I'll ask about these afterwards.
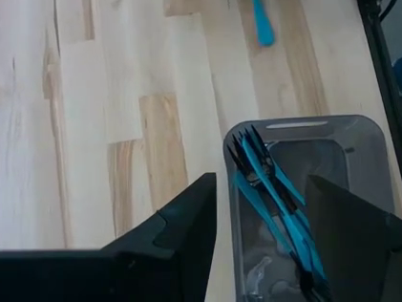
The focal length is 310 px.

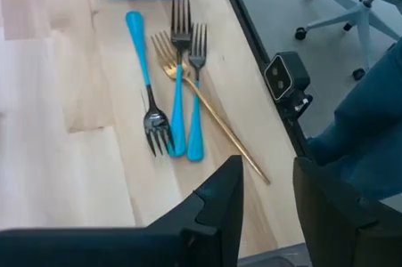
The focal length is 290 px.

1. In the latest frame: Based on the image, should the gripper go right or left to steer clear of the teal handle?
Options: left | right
right
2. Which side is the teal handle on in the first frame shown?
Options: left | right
right
